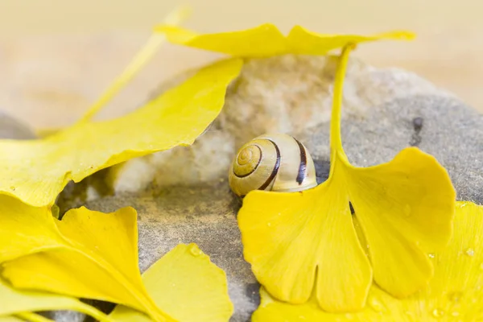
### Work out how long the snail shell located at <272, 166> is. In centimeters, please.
2.1 centimeters.

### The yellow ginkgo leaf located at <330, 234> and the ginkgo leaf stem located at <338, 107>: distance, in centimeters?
4.1 centimeters.

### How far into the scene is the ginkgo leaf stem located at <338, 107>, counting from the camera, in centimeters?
19.4 centimeters.

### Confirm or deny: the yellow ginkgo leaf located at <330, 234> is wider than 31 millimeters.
Yes.

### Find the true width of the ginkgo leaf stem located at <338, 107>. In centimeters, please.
0.2 centimeters.

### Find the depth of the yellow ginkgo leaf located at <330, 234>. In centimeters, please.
16.7 centimeters.

